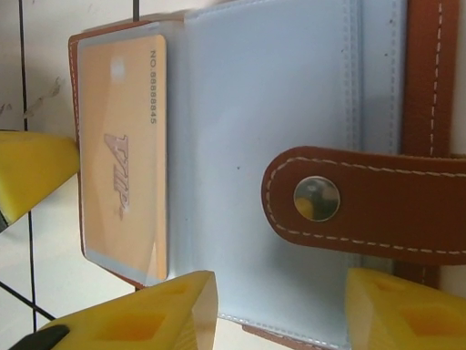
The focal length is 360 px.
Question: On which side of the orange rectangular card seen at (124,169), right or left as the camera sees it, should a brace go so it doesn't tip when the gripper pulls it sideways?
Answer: right

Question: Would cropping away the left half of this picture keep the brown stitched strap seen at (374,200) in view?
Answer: yes

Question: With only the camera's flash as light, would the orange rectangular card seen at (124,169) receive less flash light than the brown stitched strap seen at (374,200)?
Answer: yes

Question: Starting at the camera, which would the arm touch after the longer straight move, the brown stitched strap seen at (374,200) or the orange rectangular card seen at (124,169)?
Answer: the orange rectangular card

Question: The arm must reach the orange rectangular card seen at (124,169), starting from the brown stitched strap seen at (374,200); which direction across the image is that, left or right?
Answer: left

